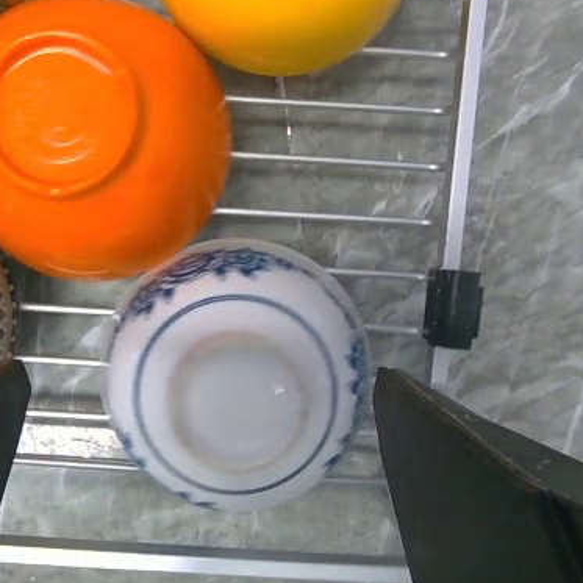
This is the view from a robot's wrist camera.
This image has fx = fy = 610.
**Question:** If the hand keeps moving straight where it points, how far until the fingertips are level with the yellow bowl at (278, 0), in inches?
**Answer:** 5.4

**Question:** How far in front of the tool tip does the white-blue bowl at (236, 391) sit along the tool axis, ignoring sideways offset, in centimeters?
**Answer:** 3.1

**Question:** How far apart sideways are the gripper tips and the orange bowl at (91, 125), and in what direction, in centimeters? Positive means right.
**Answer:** -3.9

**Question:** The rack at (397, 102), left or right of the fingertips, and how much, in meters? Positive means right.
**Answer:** +0.090

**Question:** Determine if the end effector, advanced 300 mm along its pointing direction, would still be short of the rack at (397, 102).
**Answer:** no

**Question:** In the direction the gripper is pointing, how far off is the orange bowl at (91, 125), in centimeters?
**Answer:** 9.4

